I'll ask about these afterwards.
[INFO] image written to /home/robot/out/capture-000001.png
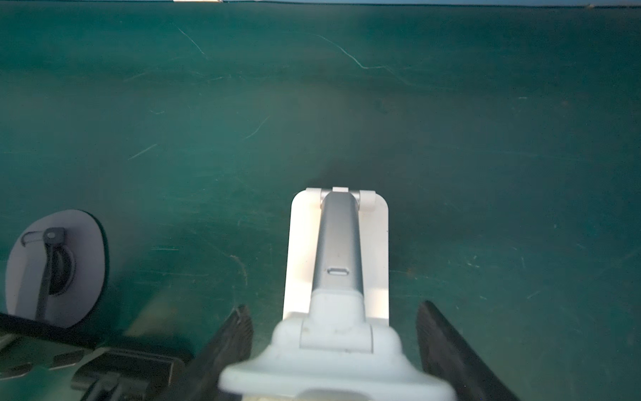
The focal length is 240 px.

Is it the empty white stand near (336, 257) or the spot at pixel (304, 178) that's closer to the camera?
The empty white stand near (336, 257)
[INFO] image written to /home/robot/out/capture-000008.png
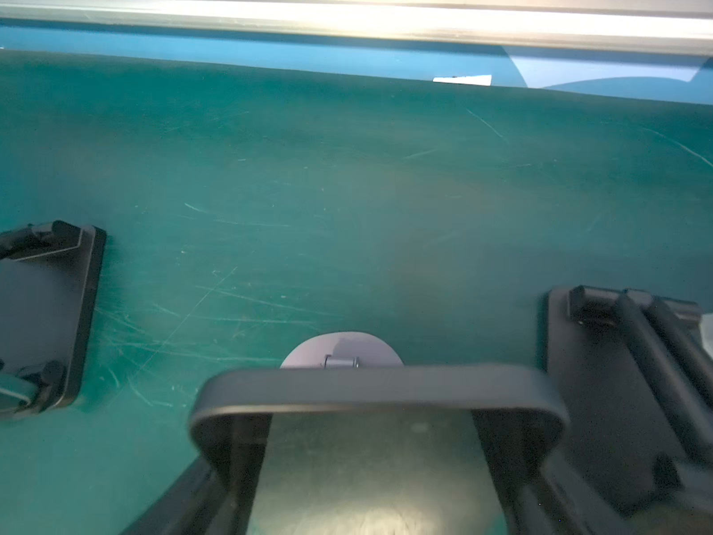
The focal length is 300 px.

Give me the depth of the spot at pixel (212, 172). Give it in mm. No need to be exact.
234 millimetres
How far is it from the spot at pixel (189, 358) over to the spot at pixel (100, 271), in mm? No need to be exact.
95 millimetres
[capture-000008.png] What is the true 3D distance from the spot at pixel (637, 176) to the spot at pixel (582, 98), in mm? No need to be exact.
67 millimetres
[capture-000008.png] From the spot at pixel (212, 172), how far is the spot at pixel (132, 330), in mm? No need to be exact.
116 millimetres
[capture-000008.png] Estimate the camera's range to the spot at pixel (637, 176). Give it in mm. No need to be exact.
189 millimetres
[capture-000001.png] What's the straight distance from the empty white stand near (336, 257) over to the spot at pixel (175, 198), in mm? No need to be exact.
142 millimetres
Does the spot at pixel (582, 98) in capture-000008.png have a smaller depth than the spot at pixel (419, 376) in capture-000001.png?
No
